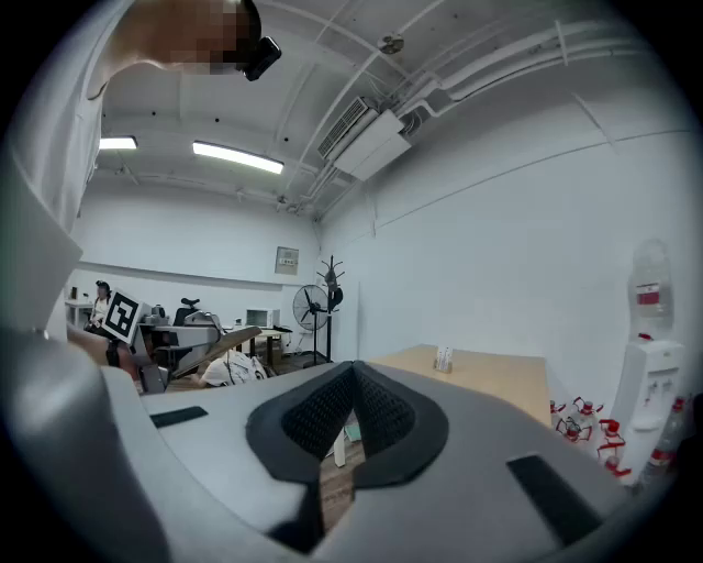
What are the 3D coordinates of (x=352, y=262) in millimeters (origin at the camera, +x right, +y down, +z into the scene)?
(-15, -266, 2606)

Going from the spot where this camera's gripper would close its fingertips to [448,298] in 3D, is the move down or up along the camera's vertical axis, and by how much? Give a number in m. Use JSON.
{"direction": "down", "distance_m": 0.117}

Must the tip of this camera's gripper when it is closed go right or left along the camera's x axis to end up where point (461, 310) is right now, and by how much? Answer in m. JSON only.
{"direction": "right", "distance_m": 0.909}

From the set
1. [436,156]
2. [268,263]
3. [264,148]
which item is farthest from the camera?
[268,263]

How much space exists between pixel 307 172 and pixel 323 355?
11.121 ft

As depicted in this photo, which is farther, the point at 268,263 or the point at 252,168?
the point at 268,263

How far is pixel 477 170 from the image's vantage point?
3.702 feet

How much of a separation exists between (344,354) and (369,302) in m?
1.038

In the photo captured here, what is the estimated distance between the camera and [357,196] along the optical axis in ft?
8.645

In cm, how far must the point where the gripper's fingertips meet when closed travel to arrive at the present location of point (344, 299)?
260.7

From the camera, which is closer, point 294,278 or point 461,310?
point 461,310

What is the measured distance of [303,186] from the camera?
112.27 inches

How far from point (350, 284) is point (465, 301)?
1664mm

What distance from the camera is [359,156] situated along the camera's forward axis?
5.833 feet

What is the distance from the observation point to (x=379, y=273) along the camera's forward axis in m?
2.085

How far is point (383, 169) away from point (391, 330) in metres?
2.226

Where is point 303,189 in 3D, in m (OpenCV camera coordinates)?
(-0.959, -1.743, 2.941)

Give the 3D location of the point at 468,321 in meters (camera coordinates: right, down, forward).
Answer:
(0.932, 0.344, 1.164)

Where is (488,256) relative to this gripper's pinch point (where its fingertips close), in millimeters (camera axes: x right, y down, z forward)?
(1060, -227, 973)

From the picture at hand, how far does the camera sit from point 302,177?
103.73 inches

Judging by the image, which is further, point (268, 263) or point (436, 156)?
point (268, 263)

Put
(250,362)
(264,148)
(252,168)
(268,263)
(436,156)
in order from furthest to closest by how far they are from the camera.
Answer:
(268,263)
(252,168)
(264,148)
(436,156)
(250,362)

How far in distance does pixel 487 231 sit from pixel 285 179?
3.112 meters

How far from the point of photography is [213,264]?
8.334 ft

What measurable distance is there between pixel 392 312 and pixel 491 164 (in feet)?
5.823

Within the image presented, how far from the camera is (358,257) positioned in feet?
8.090

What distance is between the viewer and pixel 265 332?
6.127ft
